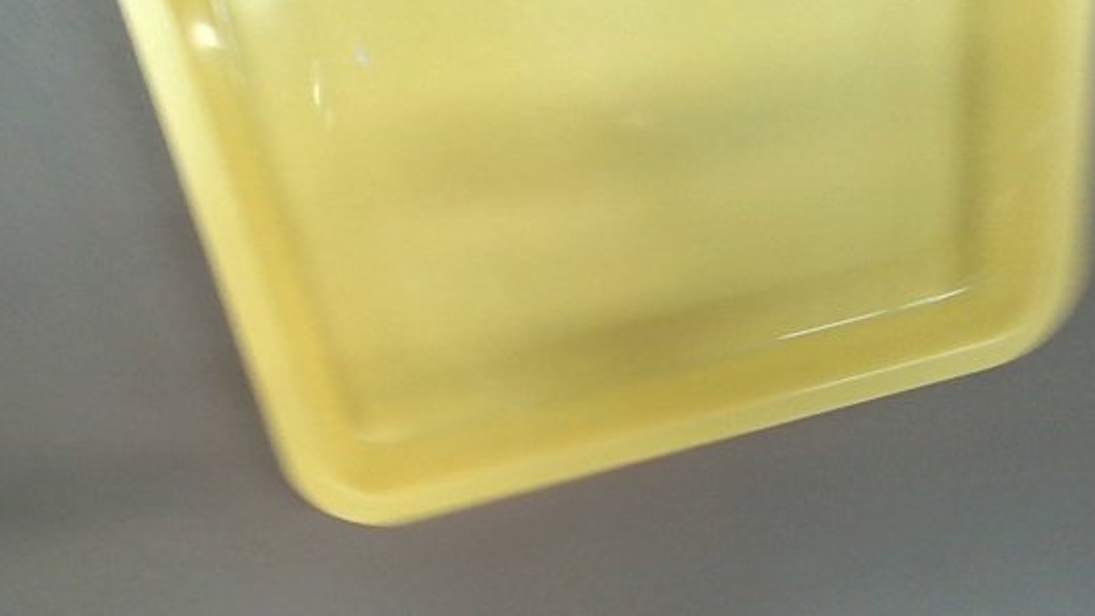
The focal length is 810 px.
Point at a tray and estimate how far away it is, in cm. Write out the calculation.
Pixel: (588, 163)
Endpoints: (186, 189), (1089, 189)
Apparent size = 1089 - 186 = 903 px
Actual size ≈ 34.9 cm
Distance = focal length × actual size / apparent size = 810 × 34.9 / 903 = 31.3 cm
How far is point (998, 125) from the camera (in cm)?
32.6
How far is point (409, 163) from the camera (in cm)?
30.6
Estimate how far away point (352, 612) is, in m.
0.38
